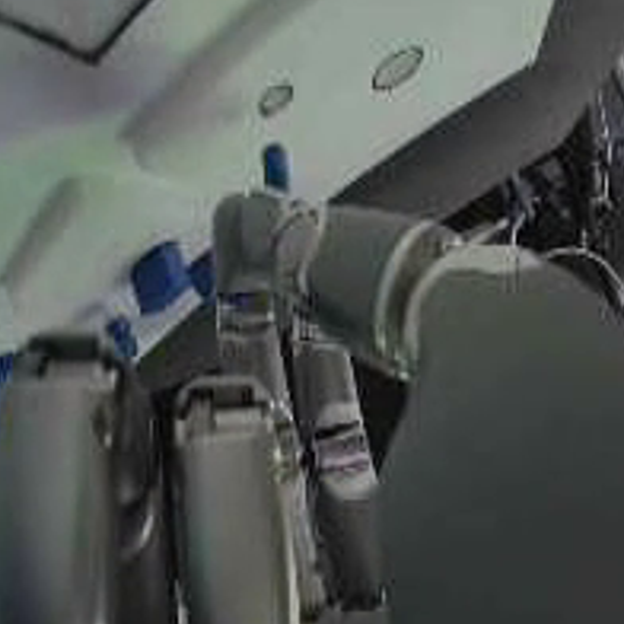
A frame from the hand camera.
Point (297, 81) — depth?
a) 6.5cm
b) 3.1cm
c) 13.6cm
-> c) 13.6cm
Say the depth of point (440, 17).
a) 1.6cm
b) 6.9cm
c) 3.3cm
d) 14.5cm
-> d) 14.5cm
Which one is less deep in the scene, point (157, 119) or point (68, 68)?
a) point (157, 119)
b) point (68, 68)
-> b) point (68, 68)
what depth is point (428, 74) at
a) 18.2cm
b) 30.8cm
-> a) 18.2cm
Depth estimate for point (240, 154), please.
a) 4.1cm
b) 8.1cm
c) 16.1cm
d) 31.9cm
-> c) 16.1cm
